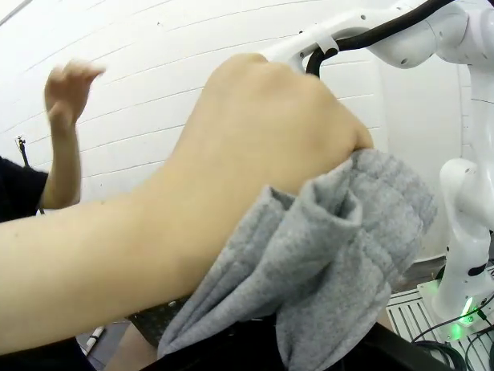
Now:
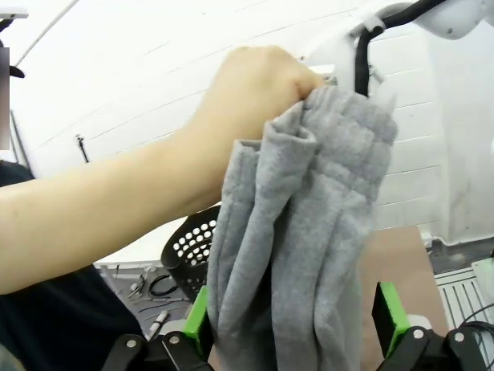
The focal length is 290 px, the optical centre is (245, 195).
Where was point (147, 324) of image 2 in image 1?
[83, 339]
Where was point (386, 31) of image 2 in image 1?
[340, 54]
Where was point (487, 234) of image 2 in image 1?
[428, 256]
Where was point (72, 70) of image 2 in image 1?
[22, 68]
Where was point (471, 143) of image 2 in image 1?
[415, 168]
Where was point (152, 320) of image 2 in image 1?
[88, 335]
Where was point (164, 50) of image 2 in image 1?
[116, 57]
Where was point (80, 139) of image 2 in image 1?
[22, 141]
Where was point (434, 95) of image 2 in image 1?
[381, 120]
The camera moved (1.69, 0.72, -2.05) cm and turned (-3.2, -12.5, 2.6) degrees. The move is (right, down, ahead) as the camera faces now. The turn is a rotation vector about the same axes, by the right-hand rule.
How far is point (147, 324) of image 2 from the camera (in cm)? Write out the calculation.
In image 1: (83, 339)
Lens distortion: too large to triangulate
Estimated depth: about 185.7 cm
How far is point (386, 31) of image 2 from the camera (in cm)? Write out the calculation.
In image 1: (340, 54)
Lens distortion: too large to triangulate
Estimated depth: about 125.7 cm
